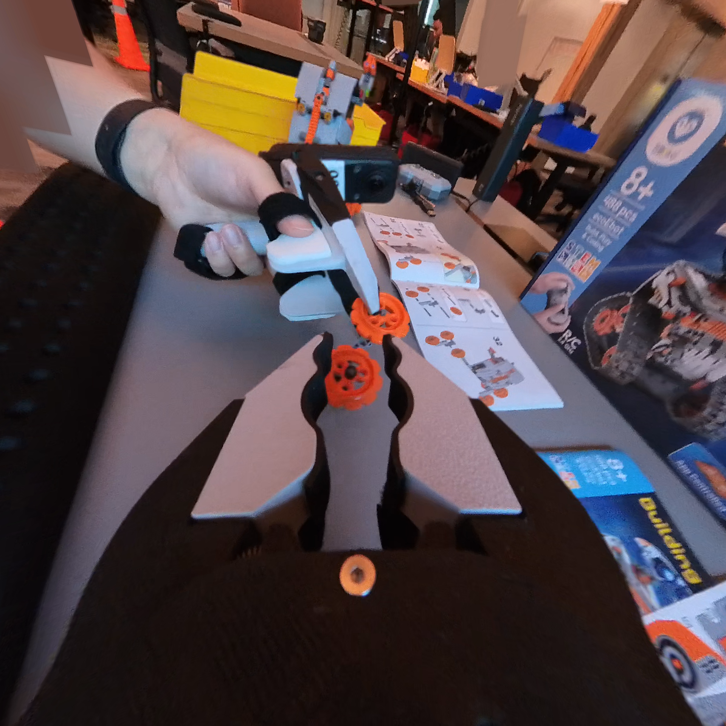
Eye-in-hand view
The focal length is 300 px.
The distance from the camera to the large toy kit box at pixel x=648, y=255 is 27cm.
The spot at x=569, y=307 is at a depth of 33cm.
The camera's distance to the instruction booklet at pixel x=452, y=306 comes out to 34cm.
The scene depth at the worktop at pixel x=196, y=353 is 23cm.
